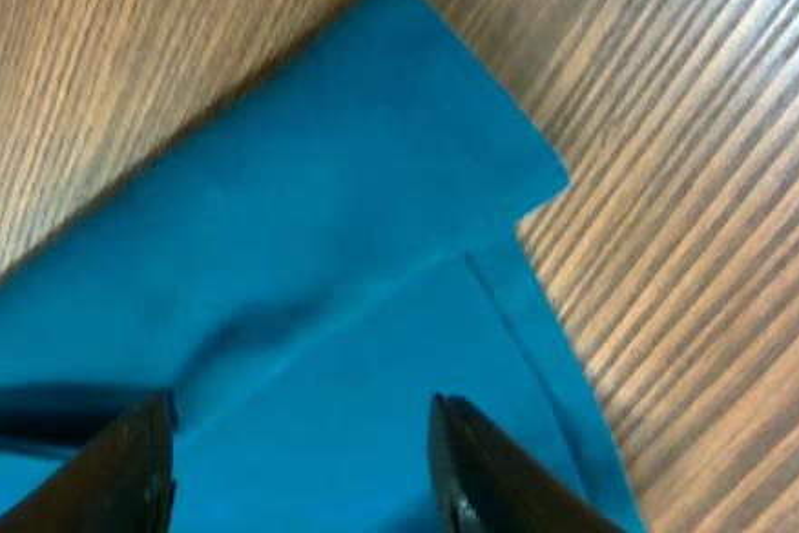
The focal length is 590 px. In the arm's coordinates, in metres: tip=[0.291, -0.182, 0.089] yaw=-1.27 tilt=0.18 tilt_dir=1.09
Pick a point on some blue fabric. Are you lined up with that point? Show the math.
Blue fabric: at (292, 283)
Where the gripper would land: (354, 222)
Gap right in the image ≈ -0.020 m
Gap up in the image ≈ -0.024 m
Image right, in the arm's axes = (cos(yaw), sin(yaw)) = (cos(-1.27), sin(-1.27)) = (0.296, -0.955)
Image up, in the arm's axes = (-sin(yaw), cos(yaw)) = (0.955, 0.296)
Move = gap right × image right + gap up × image up = -0.020 × (0.296, -0.955) + (-0.024) × (0.955, 0.296) = (-0.029, 0.012) m
New position = tip + move = (0.291, -0.182) + (-0.029, 0.012) = (0.262, -0.170) m
Length of the move = √((-0.029)² + 0.012²) = 0.031 m
Lined up (within 0.02 m)? 0.031 ≥ 0.02, so no
